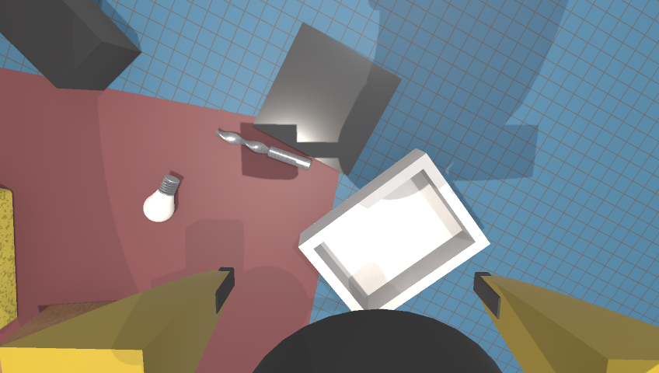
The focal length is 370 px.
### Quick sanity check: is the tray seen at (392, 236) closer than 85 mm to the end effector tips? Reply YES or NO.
NO

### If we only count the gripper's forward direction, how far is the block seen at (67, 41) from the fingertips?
81 mm

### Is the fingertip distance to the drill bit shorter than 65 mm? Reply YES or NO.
NO

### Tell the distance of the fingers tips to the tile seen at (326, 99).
157 mm

